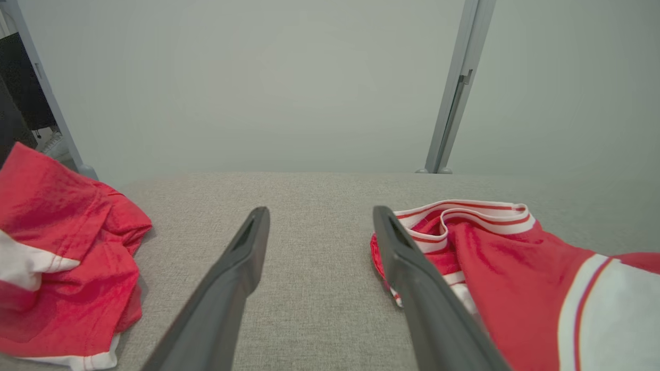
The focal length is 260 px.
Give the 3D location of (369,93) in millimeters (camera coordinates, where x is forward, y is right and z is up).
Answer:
(646, 98, 224)

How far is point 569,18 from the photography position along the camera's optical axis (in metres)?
0.578

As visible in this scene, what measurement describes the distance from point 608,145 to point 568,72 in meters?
0.292

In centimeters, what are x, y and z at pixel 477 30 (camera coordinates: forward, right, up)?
(59.4, 33.6, 35.4)

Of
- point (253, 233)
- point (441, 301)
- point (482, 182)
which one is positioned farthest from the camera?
point (482, 182)

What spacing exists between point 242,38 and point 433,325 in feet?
2.190

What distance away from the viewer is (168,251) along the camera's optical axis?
10.11 inches

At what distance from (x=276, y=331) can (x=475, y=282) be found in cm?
15.2

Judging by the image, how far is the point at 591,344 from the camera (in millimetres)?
152

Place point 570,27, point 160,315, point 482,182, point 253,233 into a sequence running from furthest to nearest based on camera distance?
point 570,27, point 482,182, point 160,315, point 253,233

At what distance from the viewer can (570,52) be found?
614 millimetres

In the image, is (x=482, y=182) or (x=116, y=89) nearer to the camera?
(x=482, y=182)

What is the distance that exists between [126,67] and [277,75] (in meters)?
0.352

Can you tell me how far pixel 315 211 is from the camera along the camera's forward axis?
0.319 metres

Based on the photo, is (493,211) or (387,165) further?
(387,165)

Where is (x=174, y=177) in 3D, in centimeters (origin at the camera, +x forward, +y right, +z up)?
(41.7, -25.3, 1.3)

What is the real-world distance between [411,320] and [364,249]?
0.634 feet

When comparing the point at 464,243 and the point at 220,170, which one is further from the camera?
the point at 220,170

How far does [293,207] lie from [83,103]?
68.8 centimetres

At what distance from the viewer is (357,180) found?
0.400 meters

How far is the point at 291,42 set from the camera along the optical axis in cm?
58.7

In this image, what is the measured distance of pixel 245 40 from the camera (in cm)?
58.1

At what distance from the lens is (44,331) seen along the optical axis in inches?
6.43
